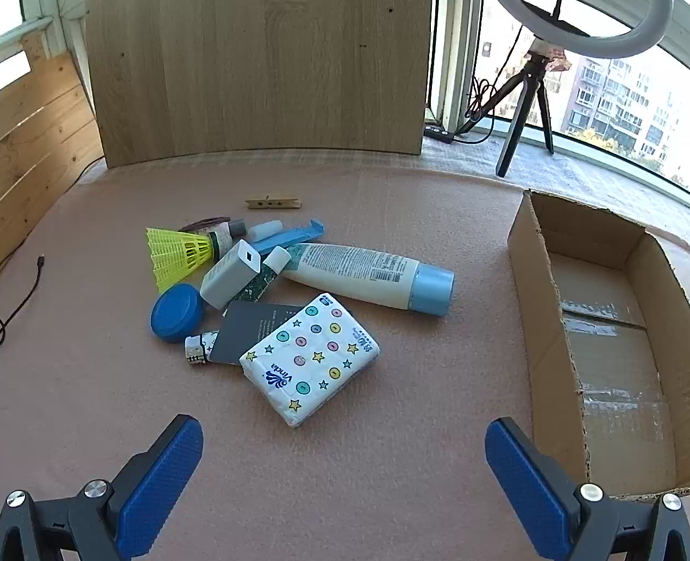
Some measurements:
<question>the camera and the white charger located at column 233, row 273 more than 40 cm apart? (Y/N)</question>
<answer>N</answer>
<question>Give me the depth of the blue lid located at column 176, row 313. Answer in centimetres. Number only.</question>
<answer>22.4</answer>
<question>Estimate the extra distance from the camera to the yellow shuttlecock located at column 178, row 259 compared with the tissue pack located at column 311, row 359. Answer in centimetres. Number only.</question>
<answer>6.5</answer>
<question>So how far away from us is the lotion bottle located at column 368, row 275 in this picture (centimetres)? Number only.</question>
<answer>22.9</answer>
